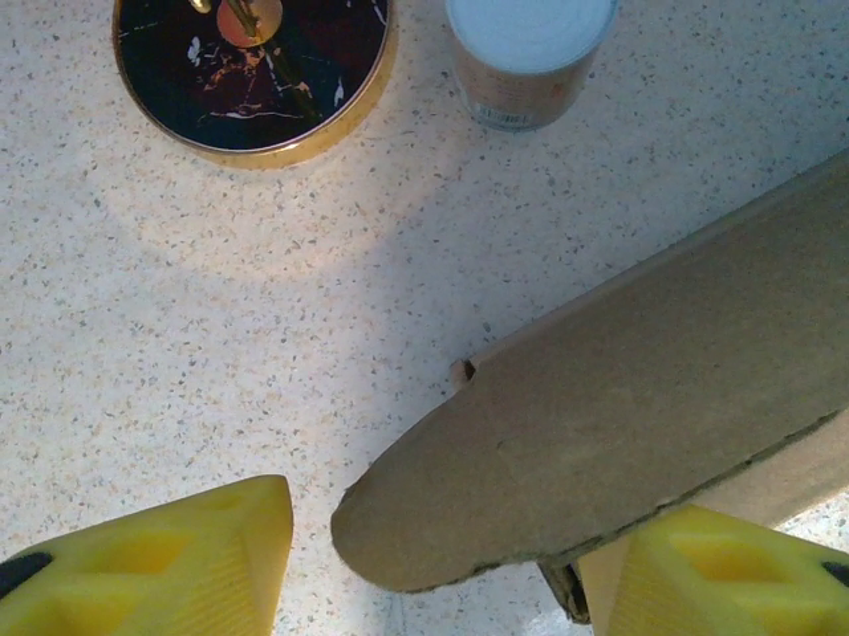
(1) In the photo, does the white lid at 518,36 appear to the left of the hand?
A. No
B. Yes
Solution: A.
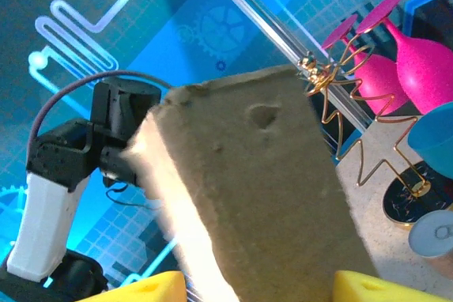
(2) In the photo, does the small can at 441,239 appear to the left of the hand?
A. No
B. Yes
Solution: A.
